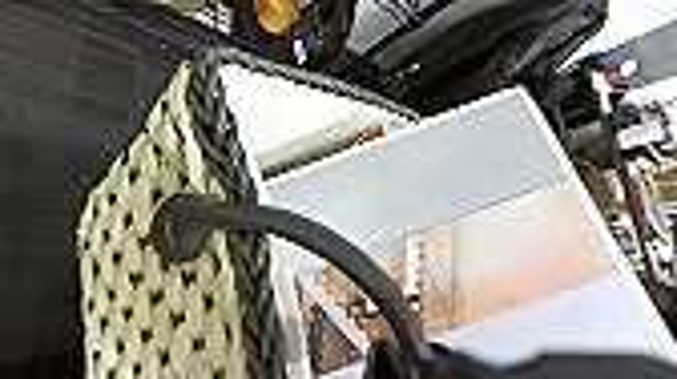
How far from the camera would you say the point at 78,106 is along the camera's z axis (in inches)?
26.81

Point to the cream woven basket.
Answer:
(151, 292)
